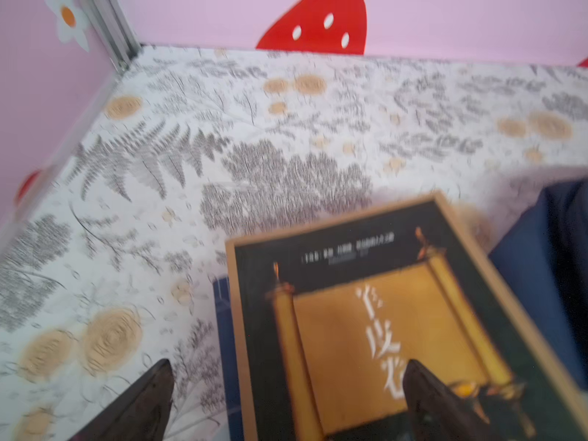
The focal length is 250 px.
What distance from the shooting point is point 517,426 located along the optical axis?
0.100 meters

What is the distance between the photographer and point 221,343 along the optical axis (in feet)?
0.443

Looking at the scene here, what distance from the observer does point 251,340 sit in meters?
0.121

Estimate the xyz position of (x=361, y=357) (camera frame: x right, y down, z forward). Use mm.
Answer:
(32, 62, 117)

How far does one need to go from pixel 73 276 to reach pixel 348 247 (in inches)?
7.93

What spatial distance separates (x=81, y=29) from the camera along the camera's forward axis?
0.318 m

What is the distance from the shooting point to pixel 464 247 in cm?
14.6

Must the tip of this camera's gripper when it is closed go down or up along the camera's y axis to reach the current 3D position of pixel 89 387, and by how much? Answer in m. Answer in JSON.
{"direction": "down", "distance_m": 0.042}

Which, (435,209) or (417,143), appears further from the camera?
(417,143)

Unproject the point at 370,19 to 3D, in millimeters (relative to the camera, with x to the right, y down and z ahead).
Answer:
(102, -249, 341)

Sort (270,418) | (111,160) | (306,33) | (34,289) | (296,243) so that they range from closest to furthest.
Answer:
(270,418) < (296,243) < (34,289) < (111,160) < (306,33)

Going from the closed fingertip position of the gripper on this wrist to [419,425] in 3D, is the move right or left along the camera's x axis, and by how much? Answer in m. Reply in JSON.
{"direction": "right", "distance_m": 0.045}

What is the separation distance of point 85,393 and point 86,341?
0.030 metres

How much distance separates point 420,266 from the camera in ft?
0.463

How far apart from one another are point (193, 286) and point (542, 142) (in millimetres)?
353

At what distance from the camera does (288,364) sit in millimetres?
115

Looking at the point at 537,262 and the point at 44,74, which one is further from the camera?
the point at 44,74

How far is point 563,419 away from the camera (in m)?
0.101

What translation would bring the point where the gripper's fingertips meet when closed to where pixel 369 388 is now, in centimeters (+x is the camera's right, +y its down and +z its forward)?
(3.7, 1.7, 1.8)

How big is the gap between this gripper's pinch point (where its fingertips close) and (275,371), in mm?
26

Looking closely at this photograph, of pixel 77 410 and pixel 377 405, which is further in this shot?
pixel 77 410

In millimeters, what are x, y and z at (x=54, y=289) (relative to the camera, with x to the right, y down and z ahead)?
(-176, 48, 176)

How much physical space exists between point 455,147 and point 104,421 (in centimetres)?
30.5

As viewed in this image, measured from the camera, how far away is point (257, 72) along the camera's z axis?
310 millimetres

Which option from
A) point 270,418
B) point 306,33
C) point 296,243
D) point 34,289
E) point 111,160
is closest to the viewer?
point 270,418

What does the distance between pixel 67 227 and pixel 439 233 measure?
0.281 m

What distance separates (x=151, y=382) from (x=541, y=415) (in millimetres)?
156
